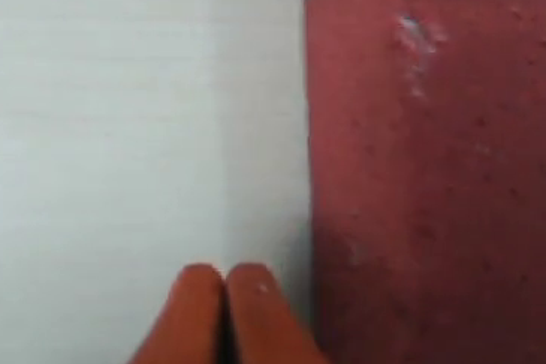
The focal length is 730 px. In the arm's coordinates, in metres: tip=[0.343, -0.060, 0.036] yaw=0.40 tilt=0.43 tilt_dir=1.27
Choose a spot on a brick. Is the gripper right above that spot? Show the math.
Brick: at (503, 99)
Spot straight below the gripper: (165, 262)
Gap right in the image ≈ 0.042 m
Gap up in the image ≈ 0.037 m
Image right, in the arm's axes = (cos(yaw), sin(yaw)) = (cos(0.40), sin(0.40)) = (0.921, 0.389)
Image up, in the arm's axes = (-sin(yaw), cos(yaw)) = (-0.389, 0.921)
Move = gap right × image right + gap up × image up = 0.042 × (0.921, 0.389) + 0.037 × (-0.389, 0.921) = (0.024, 0.050) m
Target = tip + move = (0.343, -0.060) + (0.024, 0.050) = (0.367, -0.010) m
Length of the move = √(0.024² + 0.050²) = 0.055 m
Lined up (within 0.02 m)? 0.055 ≥ 0.02, so no
